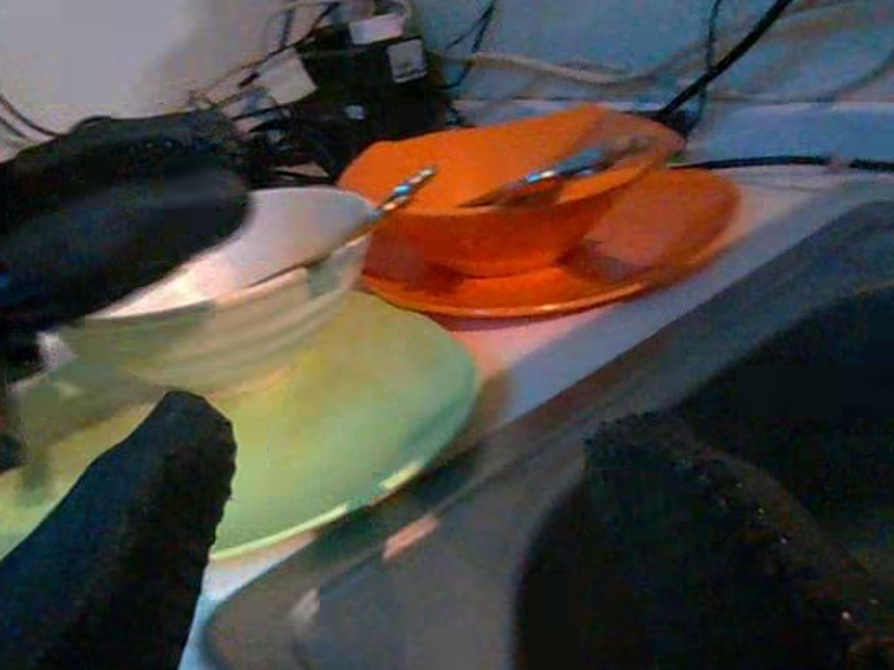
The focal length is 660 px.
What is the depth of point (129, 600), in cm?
6.6
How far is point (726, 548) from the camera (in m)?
0.07
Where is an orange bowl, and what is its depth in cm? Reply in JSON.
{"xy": [467, 240], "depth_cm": 32.3}
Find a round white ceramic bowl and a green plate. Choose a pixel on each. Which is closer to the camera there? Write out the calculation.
Round white ceramic bowl: pixel (206, 335), depth ≈ 23.4 cm
Green plate: pixel (380, 392), depth ≈ 26.5 cm
Comparison: 23.4 < 26.5
Closer: round white ceramic bowl
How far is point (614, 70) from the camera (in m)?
0.51
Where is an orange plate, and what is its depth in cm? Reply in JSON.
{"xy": [645, 245], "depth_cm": 34.8}
